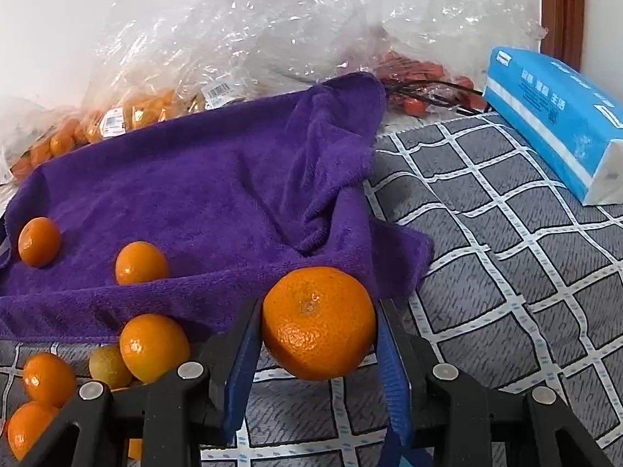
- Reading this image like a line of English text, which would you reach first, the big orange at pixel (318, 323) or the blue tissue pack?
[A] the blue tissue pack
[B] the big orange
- [B] the big orange
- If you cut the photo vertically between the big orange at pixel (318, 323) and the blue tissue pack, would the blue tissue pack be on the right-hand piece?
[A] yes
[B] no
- [A] yes
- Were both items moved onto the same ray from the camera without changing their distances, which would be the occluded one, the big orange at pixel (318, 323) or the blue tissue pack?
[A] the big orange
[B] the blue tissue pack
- [B] the blue tissue pack
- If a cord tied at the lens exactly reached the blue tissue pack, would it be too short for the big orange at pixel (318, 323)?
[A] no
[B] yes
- [A] no
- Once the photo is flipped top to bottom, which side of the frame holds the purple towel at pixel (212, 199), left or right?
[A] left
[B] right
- [A] left
